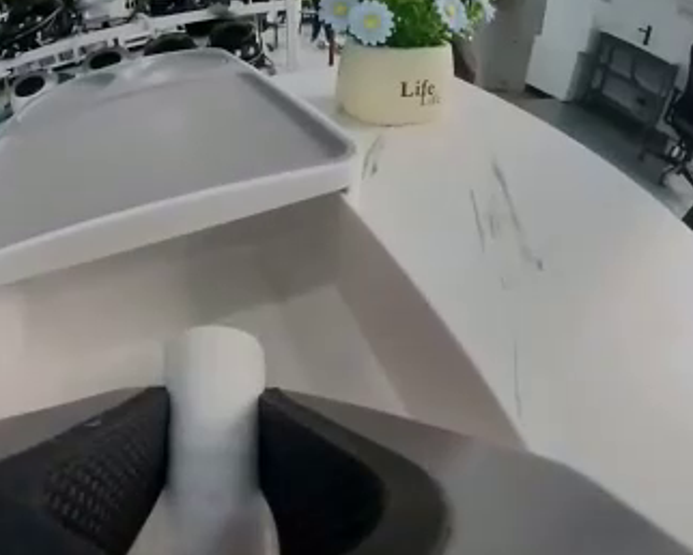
Does the spot at 287,1 lie farther from the camera than the spot at 39,37?
Yes
Distance of the spot at 326,155 from the lens in cm?
13.4
closer to camera: the spot at 474,229 or the spot at 481,306?
spot at 481,306
600 cm — is the spot at 483,31 closer than that to the camera?
Yes
